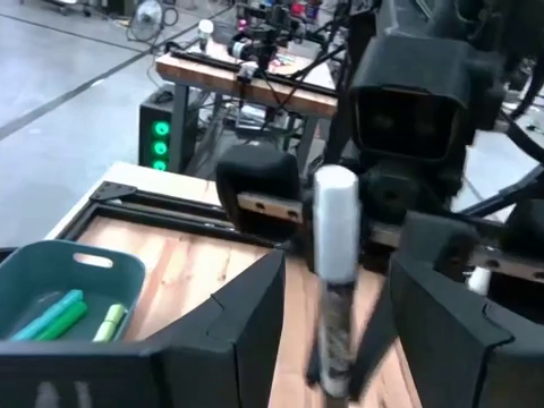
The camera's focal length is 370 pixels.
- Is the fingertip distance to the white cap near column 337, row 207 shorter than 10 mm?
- No
